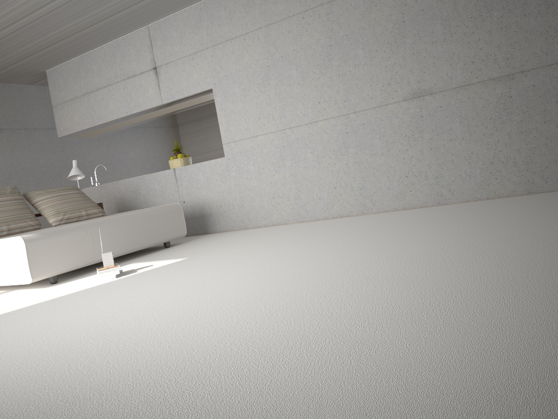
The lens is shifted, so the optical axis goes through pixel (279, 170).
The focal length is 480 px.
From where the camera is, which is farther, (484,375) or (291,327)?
(291,327)

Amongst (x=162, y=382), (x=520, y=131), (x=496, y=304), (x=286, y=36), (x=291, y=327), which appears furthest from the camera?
(x=286, y=36)

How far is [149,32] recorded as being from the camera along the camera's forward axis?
7054mm

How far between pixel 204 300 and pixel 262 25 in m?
4.18

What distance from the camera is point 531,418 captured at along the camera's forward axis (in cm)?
107

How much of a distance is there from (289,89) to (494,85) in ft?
7.65

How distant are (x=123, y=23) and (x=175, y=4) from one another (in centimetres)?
88

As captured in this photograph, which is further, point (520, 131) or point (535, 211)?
point (520, 131)

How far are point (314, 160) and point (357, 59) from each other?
4.22ft

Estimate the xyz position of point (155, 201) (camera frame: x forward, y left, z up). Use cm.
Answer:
(728, 187, -45)

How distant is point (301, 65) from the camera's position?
5.85 meters

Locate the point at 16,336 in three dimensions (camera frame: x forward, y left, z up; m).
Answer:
(2.78, 1.51, -0.95)

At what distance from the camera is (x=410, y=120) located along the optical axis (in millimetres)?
5242

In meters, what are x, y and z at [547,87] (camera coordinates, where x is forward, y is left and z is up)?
(4.56, -2.55, 0.79)

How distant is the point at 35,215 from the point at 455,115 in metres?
5.23

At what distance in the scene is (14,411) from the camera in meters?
1.67

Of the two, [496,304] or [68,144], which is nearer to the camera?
[496,304]

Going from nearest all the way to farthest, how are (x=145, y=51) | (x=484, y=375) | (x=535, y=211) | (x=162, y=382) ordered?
1. (x=484, y=375)
2. (x=162, y=382)
3. (x=535, y=211)
4. (x=145, y=51)

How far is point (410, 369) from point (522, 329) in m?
0.43

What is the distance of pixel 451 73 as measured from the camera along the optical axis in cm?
499

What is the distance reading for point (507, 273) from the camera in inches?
87.3

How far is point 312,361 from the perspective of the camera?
161 centimetres

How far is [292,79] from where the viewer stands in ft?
19.4
